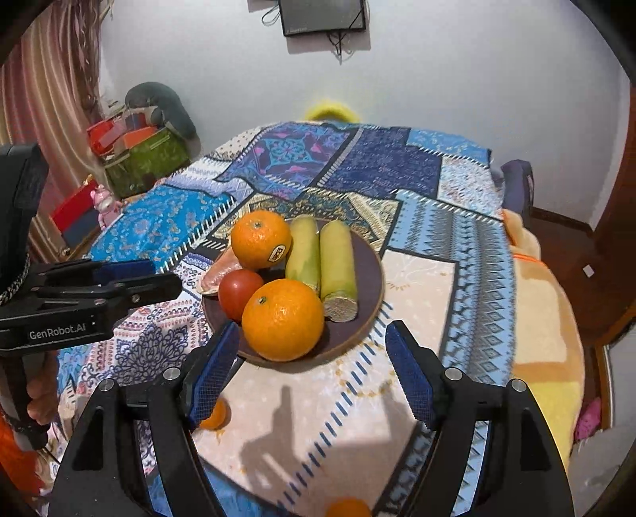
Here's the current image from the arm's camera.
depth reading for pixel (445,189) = 0.36 meters
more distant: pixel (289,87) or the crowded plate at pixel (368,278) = pixel (289,87)
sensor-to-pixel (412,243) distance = 0.29 meters
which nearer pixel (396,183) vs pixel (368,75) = pixel (396,183)
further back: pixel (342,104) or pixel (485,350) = pixel (342,104)
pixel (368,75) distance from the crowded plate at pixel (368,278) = 1.16 meters
